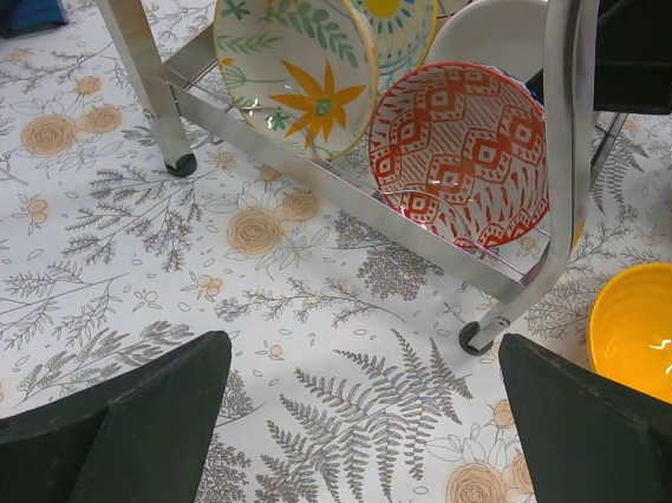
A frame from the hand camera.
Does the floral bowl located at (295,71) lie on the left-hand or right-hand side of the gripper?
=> Left.
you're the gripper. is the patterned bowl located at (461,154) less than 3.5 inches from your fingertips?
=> No
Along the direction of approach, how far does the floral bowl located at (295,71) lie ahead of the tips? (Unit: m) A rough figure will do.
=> About 0.25 meters along the axis.
